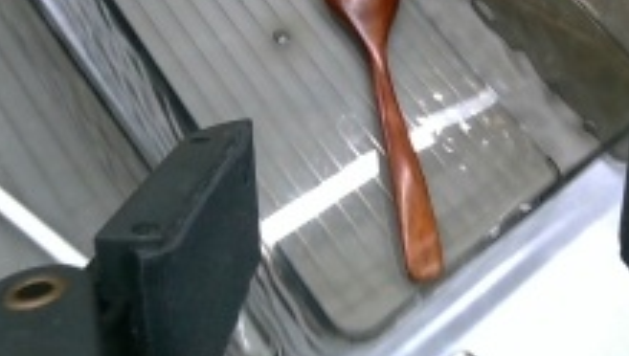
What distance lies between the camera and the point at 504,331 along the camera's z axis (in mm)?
248

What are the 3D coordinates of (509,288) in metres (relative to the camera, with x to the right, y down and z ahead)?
(0.082, 0.046, 0.256)

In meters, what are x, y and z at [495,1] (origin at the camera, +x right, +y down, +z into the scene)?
(0.085, -0.083, 0.279)

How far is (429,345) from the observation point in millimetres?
242

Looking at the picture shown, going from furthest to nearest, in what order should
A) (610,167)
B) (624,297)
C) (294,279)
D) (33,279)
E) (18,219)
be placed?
(610,167), (624,297), (18,219), (294,279), (33,279)

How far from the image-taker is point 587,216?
0.904ft

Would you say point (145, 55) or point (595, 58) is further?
point (595, 58)

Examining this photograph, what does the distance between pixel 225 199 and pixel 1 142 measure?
19.2 centimetres

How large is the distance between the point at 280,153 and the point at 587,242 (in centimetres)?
14.2

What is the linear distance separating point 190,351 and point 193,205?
17mm

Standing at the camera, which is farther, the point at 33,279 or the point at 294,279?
the point at 294,279

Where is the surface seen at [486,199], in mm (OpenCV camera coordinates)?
(76, 10, 270)

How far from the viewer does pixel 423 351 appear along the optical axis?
24.1cm

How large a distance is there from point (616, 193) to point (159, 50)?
21.9 centimetres

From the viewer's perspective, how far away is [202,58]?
0.28m

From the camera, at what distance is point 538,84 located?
0.29 m

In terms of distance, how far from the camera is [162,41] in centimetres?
27.6

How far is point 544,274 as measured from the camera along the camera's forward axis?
0.856 feet

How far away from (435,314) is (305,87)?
11.2cm

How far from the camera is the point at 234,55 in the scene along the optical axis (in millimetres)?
279

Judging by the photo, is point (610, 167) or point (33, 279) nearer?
point (33, 279)

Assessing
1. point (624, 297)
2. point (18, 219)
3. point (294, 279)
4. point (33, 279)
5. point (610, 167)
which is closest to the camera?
point (33, 279)

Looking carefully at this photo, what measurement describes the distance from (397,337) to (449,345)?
21 mm
